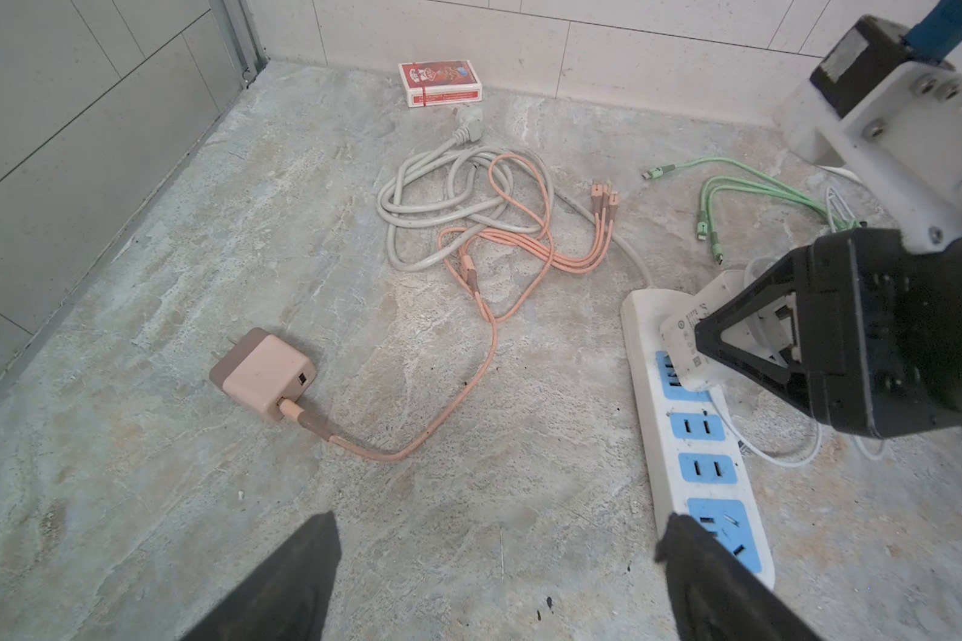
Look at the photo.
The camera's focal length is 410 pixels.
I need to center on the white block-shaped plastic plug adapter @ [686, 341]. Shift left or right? right
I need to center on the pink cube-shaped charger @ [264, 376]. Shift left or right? left
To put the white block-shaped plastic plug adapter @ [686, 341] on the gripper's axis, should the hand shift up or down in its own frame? down
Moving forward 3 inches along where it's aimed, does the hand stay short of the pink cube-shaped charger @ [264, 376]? yep
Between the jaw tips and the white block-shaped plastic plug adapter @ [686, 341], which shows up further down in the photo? the jaw tips
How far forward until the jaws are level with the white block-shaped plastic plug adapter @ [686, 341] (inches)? 6.1 inches
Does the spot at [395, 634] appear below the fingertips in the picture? yep
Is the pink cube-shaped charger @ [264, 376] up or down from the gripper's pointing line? down
